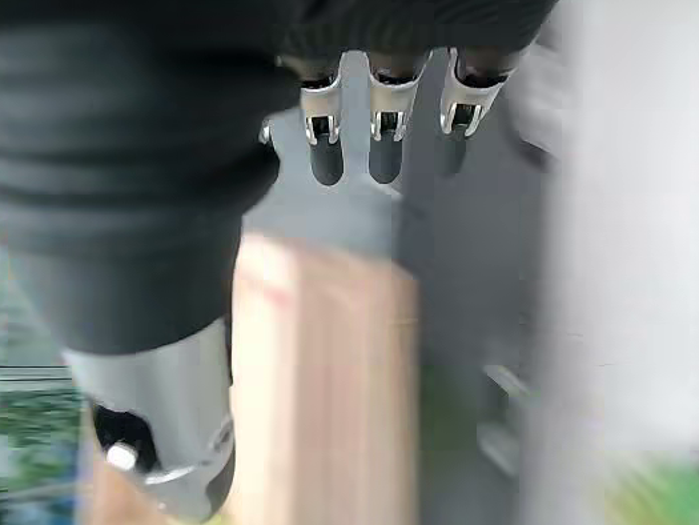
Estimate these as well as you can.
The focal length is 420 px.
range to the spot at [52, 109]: 4.6 centimeters.
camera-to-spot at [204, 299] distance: 6.9 centimeters.
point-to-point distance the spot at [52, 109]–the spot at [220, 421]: 6.3 centimeters.
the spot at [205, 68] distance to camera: 5.2 centimeters.
